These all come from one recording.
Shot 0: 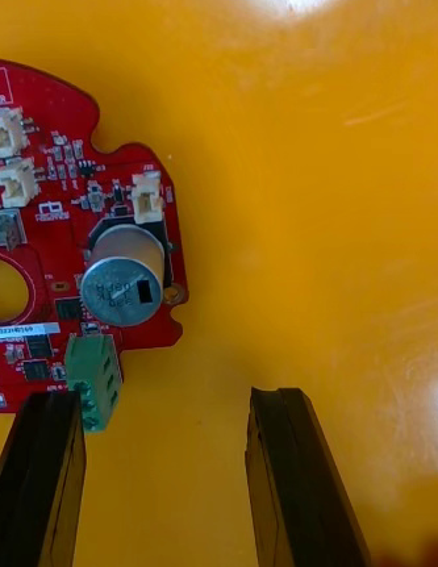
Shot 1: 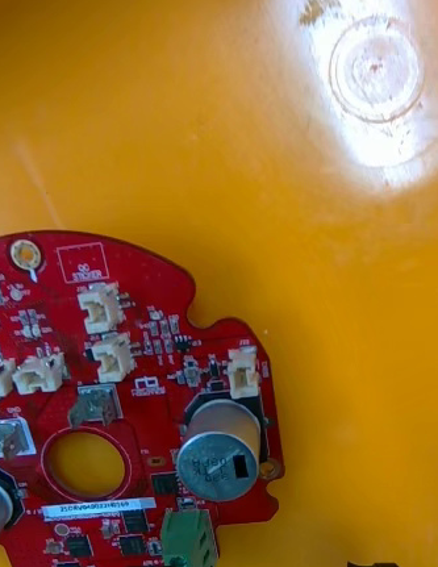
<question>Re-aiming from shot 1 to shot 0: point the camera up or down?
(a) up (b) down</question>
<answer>b</answer>
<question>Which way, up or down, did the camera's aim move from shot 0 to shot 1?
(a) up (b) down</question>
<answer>a</answer>
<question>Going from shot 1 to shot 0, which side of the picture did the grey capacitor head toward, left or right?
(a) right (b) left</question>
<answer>b</answer>
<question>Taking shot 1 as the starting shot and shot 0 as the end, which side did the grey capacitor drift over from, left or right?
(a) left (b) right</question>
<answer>b</answer>
